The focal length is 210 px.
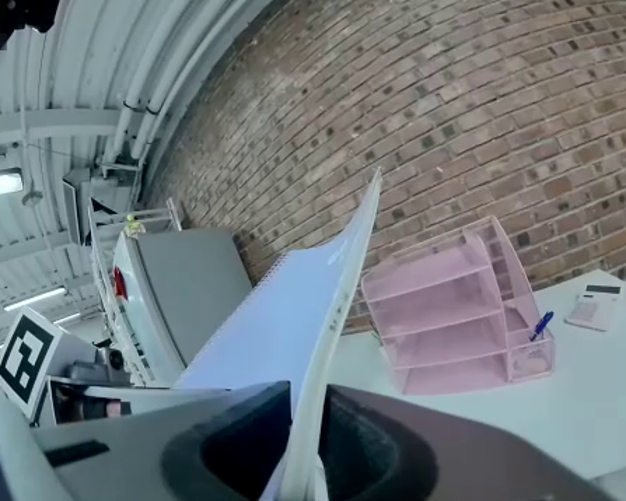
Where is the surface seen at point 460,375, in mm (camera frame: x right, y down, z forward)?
(321, 257, 354)

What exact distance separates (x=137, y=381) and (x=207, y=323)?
1466 mm

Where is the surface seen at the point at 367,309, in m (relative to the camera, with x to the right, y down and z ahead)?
(0.227, 0.242, 0.835)

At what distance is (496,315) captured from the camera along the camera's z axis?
301 millimetres

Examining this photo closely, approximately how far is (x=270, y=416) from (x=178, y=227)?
1658 millimetres

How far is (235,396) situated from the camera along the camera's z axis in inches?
3.11

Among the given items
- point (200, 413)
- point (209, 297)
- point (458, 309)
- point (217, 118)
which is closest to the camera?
point (200, 413)

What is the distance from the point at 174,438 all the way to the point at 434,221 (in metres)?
0.788

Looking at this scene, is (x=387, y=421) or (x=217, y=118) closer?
(x=387, y=421)

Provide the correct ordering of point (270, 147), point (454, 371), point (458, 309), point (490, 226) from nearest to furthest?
point (458, 309) < point (454, 371) < point (490, 226) < point (270, 147)

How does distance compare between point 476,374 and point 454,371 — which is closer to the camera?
point 476,374

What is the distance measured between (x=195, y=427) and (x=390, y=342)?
41.2 centimetres

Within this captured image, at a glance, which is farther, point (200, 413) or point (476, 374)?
point (476, 374)

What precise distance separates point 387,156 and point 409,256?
0.364 metres

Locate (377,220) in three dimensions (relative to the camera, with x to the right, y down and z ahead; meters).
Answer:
(0.237, -0.114, 0.771)

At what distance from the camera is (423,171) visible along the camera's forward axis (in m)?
0.661

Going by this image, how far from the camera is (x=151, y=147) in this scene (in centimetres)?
165.9

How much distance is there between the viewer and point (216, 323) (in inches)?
32.92

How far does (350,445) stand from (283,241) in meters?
0.966

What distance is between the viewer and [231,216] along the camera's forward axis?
46.46 inches

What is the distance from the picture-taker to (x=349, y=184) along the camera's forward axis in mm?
805

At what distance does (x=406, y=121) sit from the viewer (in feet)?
2.161

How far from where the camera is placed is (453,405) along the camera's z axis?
0.299m
